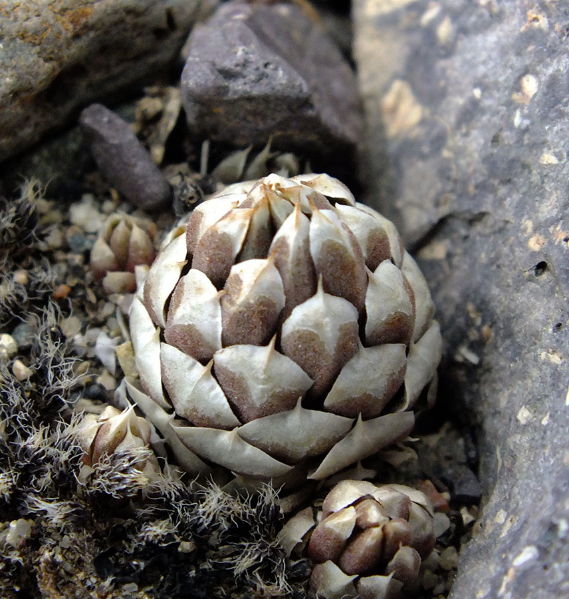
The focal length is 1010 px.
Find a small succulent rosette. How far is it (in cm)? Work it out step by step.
Pixel: (282, 334)
Endpoints: (173, 451), (389, 222)
Apparent size = √((389 − 173)² + (451 − 222)²) = 315 px
Physical size ≈ 3.0 cm
Depth = focal length × physical size ÷ apparent size = 1010 × 3.0 ÷ 315 = 9.6 cm
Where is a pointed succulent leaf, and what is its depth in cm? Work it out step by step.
Pixel: (230, 451)
Endpoints: (173, 427), (284, 474)
Apparent size = √((284 − 173)² + (474 − 427)²) = 121 px
Physical size ≈ 1.2 cm
Depth = focal length × physical size ÷ apparent size = 1010 × 1.2 ÷ 121 = 10.0 cm
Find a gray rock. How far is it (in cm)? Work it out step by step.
Pixel: (123, 158)
Endpoints: (86, 108), (160, 206)
Apparent size = √((160 − 86)² + (206 − 108)²) = 123 px
Physical size ≈ 1.5 cm
Depth = focal length × physical size ÷ apparent size = 1010 × 1.5 ÷ 123 = 12.3 cm
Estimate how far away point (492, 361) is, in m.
0.110
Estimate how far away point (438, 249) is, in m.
0.123
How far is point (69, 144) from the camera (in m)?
0.129
